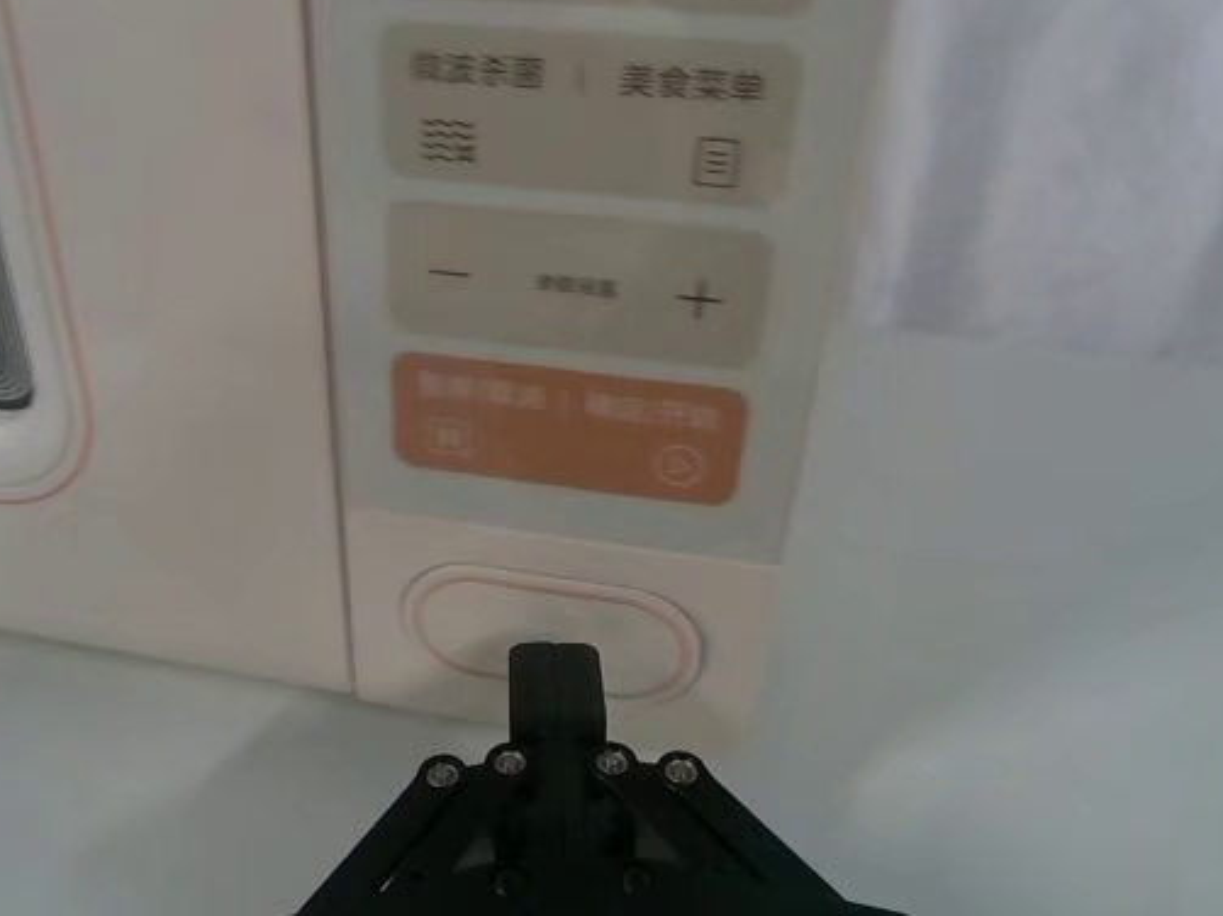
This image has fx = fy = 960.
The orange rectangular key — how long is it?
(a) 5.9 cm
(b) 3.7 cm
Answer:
(a)
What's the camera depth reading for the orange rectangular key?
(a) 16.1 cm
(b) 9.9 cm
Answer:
(a)
